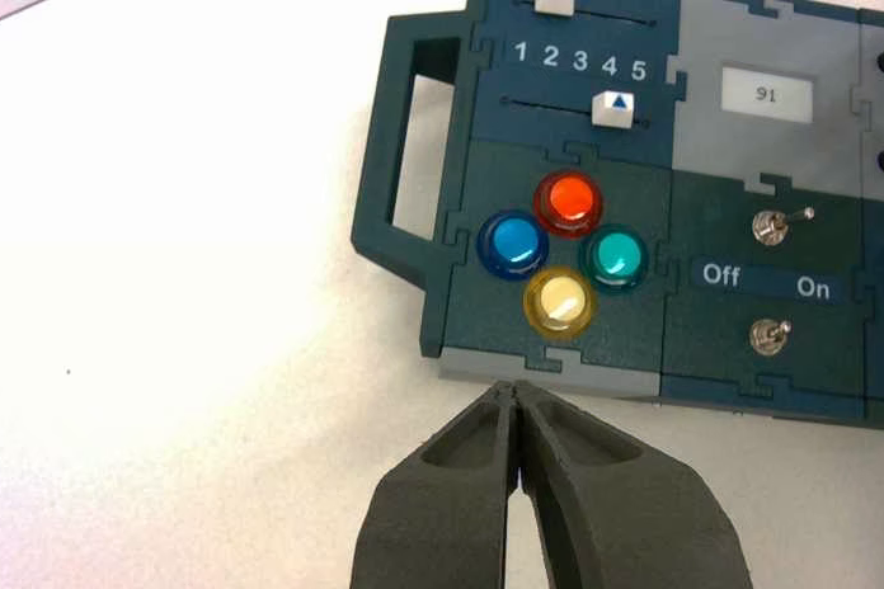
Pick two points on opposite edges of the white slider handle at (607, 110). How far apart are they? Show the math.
Physical span: about 1.8 cm
Edge pixels: (592, 110), (633, 110)
Apparent span = 633 - 592 = 41 px
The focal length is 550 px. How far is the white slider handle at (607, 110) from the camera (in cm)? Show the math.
Distance = focal length * physical span / apparent span = 550 * 1.8 / 41 = 24.1 cm
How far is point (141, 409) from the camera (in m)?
0.305
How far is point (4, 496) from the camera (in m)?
0.292
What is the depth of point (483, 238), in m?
0.247
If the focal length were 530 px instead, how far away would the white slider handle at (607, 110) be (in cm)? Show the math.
Distance = focal length * physical span / apparent span = 530 * 1.8 / 41 = 23.3 cm
